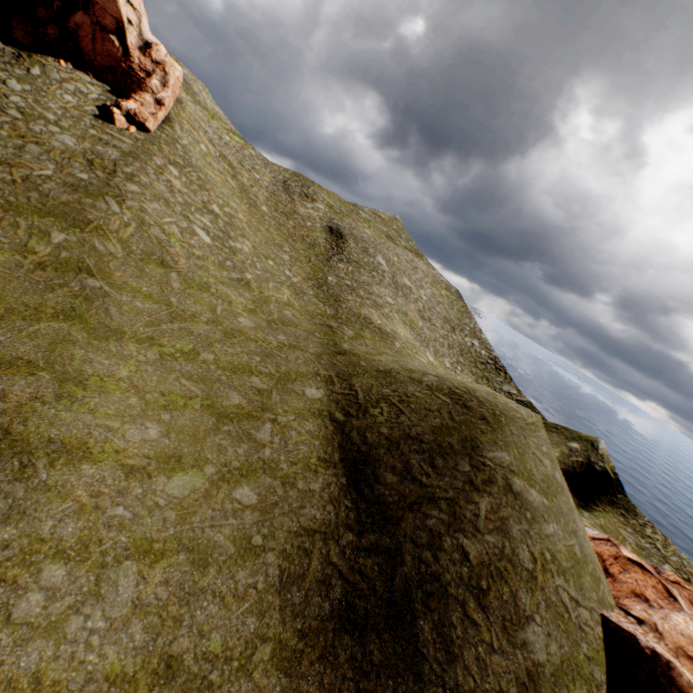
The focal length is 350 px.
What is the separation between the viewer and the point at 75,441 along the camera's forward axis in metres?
12.4

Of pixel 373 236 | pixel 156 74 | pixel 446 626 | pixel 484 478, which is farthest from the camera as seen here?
pixel 373 236

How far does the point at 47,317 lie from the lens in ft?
49.3

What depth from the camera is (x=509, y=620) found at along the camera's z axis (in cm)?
1348

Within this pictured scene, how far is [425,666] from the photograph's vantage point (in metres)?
11.9

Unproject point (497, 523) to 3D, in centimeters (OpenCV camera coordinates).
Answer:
(662, 776, 1518)

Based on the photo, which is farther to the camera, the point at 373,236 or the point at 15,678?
the point at 373,236

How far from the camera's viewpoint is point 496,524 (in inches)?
596

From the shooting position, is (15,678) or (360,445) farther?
(360,445)

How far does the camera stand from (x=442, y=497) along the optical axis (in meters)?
15.5

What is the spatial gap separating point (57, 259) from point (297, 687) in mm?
20485

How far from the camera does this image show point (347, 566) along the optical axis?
1348 cm

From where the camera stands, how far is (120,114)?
26.4 m

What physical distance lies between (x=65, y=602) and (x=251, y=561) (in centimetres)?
549

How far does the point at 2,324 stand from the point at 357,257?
111ft

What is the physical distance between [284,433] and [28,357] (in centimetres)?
1074

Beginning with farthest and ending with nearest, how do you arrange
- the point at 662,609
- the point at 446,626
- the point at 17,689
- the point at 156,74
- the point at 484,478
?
1. the point at 156,74
2. the point at 662,609
3. the point at 484,478
4. the point at 446,626
5. the point at 17,689

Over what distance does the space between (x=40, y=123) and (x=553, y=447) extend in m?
48.5

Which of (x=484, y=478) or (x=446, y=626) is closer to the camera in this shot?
(x=446, y=626)

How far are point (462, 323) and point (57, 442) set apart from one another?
47697 millimetres

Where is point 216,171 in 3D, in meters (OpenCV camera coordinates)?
(-13.13, -17.60, 34.88)

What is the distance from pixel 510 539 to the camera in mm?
14914

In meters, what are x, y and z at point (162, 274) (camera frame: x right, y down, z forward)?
(-10.93, -4.29, 20.64)
